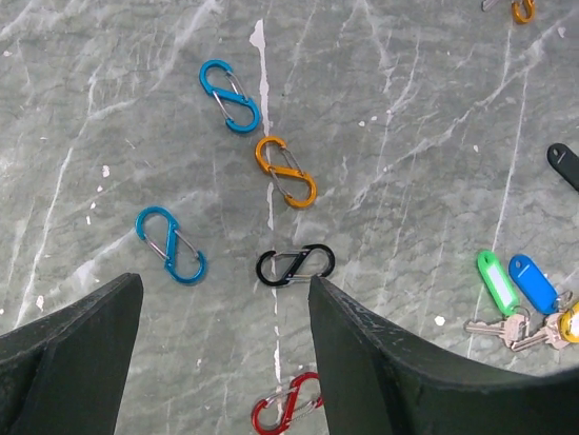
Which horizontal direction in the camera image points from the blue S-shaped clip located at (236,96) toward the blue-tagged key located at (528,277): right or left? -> right
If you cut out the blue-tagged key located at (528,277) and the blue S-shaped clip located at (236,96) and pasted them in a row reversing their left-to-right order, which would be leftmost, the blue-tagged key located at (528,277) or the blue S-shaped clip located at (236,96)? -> the blue-tagged key
